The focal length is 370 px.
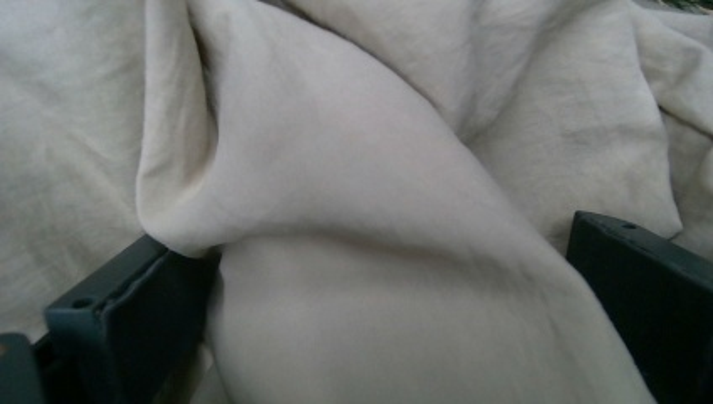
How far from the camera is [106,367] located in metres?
0.055

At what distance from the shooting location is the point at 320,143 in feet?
0.225

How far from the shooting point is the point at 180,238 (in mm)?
70

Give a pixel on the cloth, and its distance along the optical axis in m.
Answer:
(337, 169), 0.067 m

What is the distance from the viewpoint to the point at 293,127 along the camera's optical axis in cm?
6.9

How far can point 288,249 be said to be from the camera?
72mm

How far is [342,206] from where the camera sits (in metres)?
0.066

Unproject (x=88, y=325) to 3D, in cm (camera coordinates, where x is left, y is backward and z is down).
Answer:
(4.0, -5.4, 1.8)

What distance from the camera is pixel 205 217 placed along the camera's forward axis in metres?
0.069

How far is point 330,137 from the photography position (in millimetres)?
69
